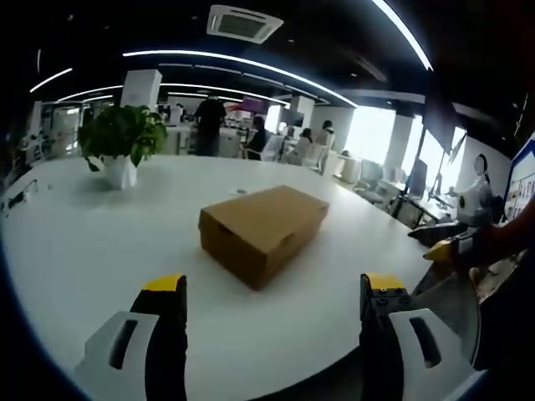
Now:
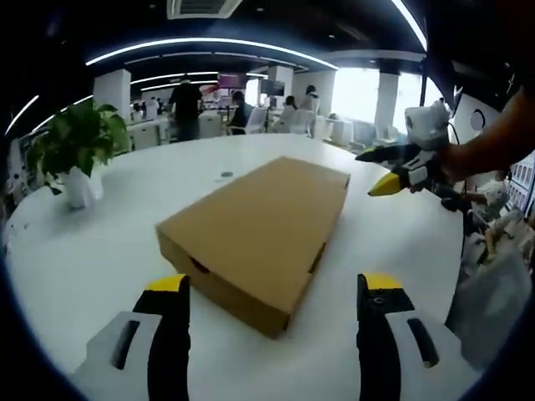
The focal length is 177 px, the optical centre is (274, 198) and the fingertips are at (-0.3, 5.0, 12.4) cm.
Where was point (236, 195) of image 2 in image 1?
[247, 205]
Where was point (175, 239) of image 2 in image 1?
[214, 215]
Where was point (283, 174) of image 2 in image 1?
[282, 196]
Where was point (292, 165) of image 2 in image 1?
[289, 192]
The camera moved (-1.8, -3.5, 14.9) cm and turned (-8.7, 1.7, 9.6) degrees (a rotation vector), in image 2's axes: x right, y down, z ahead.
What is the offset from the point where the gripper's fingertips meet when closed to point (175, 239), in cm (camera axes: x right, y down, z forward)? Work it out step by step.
Same point in image 1: (214, 215)
Lens distortion: large, but it mostly cancels out here
With the camera's turn undone = (214, 215) rotated by (8.7, -1.7, -9.6) degrees = (210, 198)
Disparity in y = 198 - 239 = -41 px
Pixels from centre = 198 - 198 = 0 px
Depth = (focal length × move down - pixels from centre × move ahead) / disparity = (177 × (-3.5) - 0 × 14.9) / (-41) = (-619.5 - 0) / (-41) = -619.5 / (-41) = 15.1 cm
Right of the camera ≈ -9.6 cm
Down from the camera ≈ 4.0 cm
From the fingertips = (right, down, depth) - fingertips = (-9.6, 4.0, 15.1) - (-0.3, 5.0, 12.4) = (-9.3, -1.0, 2.7) cm
Is that point where the fingertips would close? no
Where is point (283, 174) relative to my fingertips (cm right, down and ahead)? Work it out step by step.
Same point in image 1: (282, 196)
Lens distortion: small
With the camera's turn undone = (282, 196) rotated by (8.7, -1.7, -9.6) degrees = (274, 168)
Disparity in x = 274 - 283 = -9 px, too small to triangulate
Depth by eye ≈ 29.4 cm
Right of the camera ≈ 1.6 cm
Down from the camera ≈ -4.2 cm
From the fingertips = (right, down, depth) - fingertips = (1.6, -4.2, 29.4) - (-0.3, 5.0, 12.4) = (1.9, -9.2, 17.0) cm
Is that point where the fingertips would close? no
